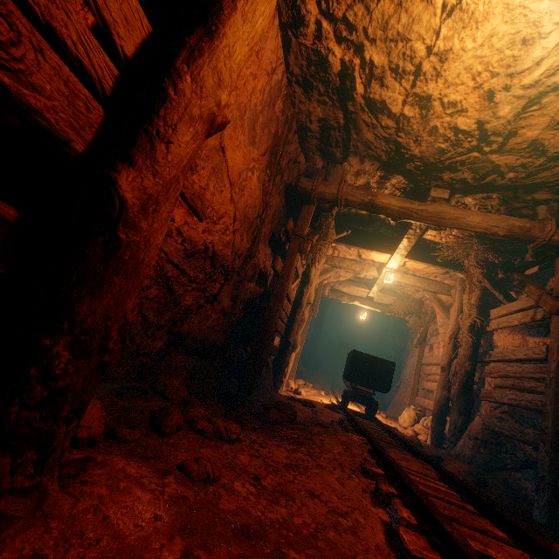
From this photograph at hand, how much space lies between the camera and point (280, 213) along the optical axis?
548 centimetres

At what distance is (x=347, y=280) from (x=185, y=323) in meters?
8.30

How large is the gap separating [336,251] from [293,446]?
23.5 feet

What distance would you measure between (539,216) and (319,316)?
13132mm

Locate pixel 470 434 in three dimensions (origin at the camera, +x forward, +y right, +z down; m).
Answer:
(5.66, 3.86, 3.14)

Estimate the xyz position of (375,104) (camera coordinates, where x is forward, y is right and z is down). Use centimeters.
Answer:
(383, 131, -240)

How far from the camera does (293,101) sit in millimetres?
4359

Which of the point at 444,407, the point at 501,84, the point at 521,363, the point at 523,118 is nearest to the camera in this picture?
the point at 501,84

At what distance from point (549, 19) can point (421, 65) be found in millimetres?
1073

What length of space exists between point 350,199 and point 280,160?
4.53 feet

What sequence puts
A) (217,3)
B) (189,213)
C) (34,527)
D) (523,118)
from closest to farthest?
(34,527) → (217,3) → (189,213) → (523,118)

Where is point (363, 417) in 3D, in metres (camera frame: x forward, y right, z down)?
(6.70, 2.02, 3.30)

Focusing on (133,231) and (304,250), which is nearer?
(133,231)

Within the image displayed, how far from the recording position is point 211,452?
1.98 m

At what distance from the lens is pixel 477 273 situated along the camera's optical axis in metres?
5.93

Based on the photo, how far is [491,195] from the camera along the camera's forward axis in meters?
4.87

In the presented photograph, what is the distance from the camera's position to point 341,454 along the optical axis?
2.73 meters

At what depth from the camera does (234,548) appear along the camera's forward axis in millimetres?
1196

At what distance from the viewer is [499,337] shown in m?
6.06

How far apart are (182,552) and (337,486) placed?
1460mm

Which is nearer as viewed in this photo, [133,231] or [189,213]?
[133,231]

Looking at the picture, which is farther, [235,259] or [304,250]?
[304,250]

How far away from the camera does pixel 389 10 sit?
9.63ft
